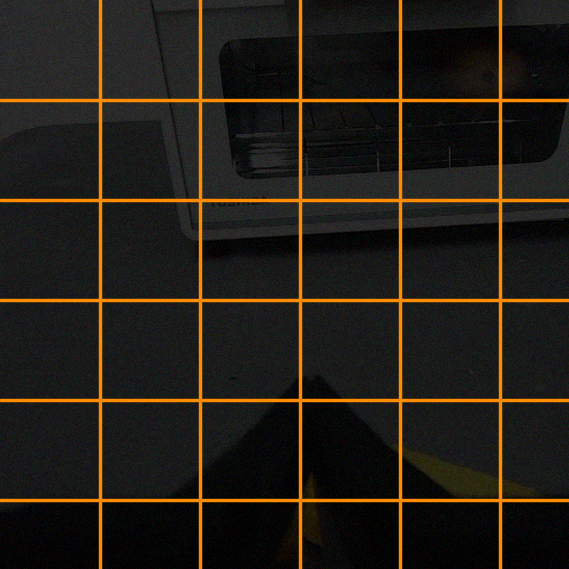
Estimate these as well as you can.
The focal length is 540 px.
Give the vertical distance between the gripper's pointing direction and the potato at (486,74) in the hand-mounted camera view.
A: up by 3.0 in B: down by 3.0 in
A: up by 3.0 in
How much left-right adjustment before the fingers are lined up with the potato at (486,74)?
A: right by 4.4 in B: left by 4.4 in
A: right by 4.4 in
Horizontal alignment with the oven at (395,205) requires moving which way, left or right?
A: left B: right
B: right
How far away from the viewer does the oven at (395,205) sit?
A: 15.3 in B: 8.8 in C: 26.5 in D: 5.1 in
A: 15.3 in
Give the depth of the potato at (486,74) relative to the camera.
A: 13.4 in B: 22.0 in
A: 13.4 in
